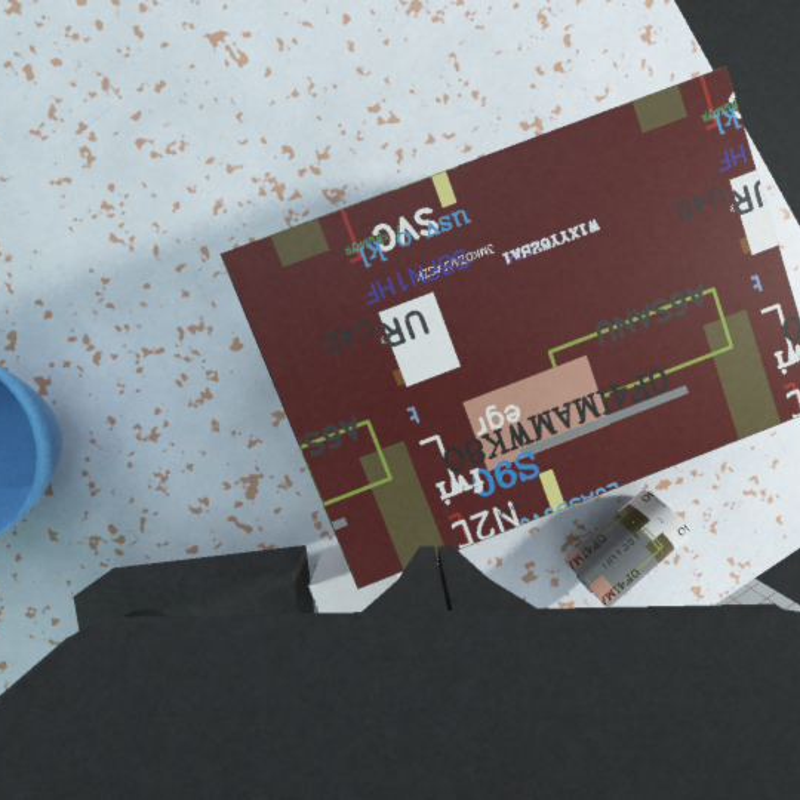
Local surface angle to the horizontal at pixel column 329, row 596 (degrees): 0
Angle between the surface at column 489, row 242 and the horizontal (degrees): 0
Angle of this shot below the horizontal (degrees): 86
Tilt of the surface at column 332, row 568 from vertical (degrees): 0
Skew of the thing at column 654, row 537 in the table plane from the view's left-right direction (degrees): 42
